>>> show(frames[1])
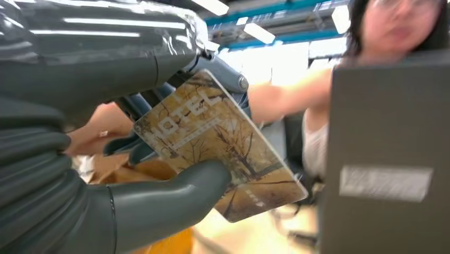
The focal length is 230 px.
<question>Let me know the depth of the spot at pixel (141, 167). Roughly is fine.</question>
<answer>The camera is separated from the spot at pixel (141, 167) by 292 millimeters.</answer>
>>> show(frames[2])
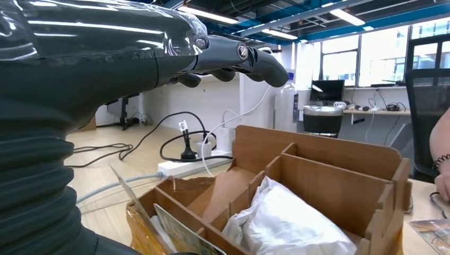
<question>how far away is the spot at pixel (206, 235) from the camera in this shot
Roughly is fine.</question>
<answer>Looking through the camera, the spot at pixel (206, 235) is about 175 millimeters away.</answer>
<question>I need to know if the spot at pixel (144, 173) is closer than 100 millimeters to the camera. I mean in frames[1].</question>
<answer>No</answer>
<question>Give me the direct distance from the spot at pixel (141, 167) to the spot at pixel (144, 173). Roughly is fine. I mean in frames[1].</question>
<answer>The actual distance between the spot at pixel (141, 167) and the spot at pixel (144, 173) is close to 9 millimeters.</answer>
